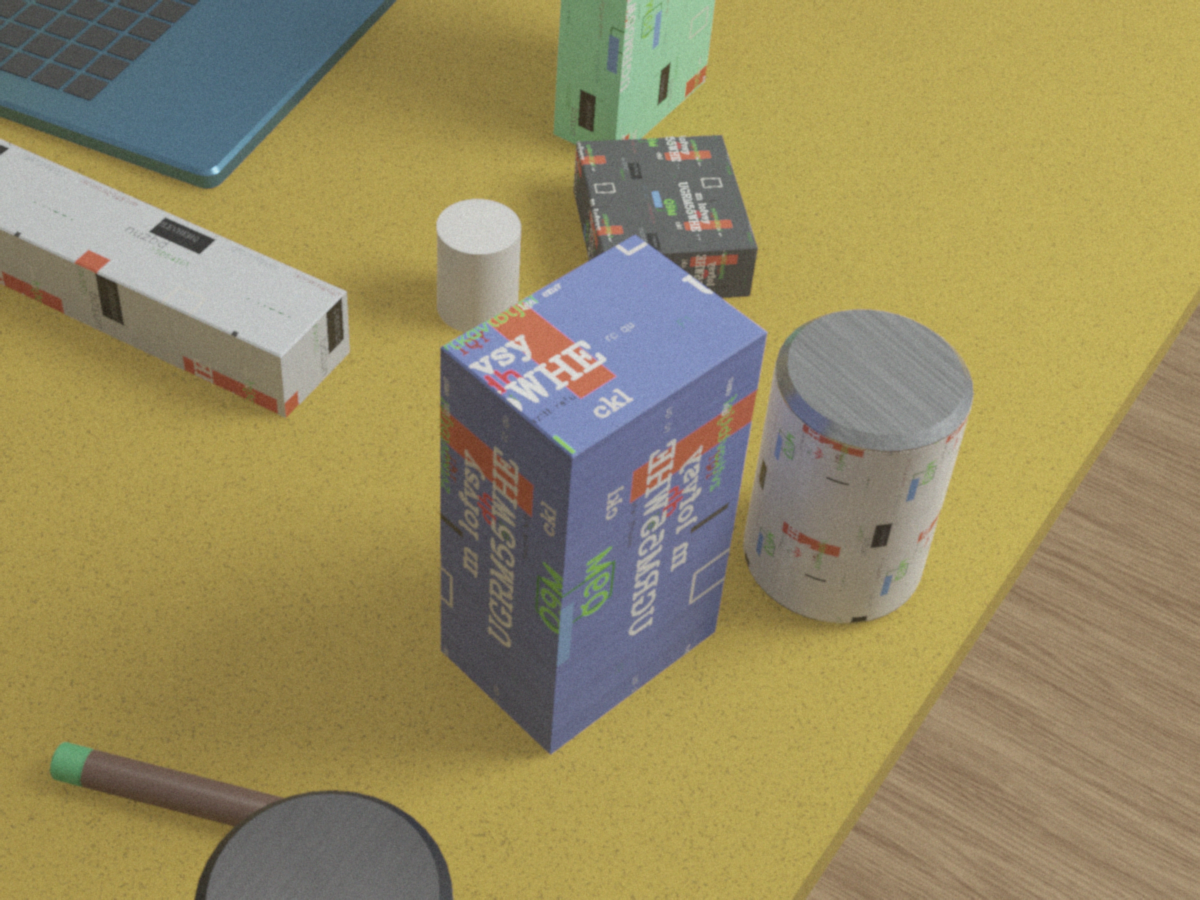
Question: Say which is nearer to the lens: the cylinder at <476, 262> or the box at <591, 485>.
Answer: box

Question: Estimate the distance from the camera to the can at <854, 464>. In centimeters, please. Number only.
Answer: 68.1

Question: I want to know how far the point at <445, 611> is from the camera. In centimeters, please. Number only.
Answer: 71.0

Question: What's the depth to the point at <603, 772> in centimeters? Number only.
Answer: 69.9

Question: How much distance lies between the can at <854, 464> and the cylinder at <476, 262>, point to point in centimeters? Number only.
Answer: 22.2

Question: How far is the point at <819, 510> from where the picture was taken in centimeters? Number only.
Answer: 70.4

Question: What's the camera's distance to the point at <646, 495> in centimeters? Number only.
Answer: 63.3

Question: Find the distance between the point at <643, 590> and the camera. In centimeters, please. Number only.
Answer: 67.5

